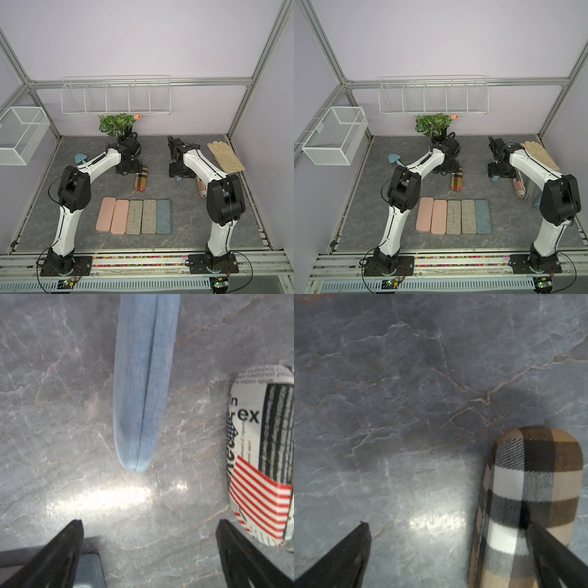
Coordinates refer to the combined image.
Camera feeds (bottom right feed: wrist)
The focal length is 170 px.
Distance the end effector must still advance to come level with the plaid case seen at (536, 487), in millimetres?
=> 11 millimetres
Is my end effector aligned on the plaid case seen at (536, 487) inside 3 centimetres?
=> nope
